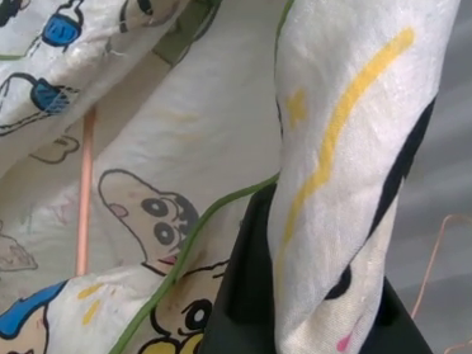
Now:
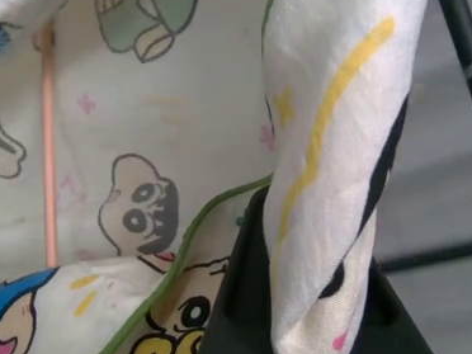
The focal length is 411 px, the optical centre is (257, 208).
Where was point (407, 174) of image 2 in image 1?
out of view
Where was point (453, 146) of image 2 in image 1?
out of view
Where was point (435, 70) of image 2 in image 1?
out of view
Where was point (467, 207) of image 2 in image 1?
out of view
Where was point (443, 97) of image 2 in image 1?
out of view
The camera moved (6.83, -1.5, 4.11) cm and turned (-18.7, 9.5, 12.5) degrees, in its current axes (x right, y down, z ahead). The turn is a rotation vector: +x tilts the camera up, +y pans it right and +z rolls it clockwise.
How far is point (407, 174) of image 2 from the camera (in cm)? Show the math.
Match in image 1: out of view, so can't triangulate
Depth ≈ 102.1 cm
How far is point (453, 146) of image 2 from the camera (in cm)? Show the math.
Match in image 1: out of view, so can't triangulate
Depth ≈ 95.3 cm
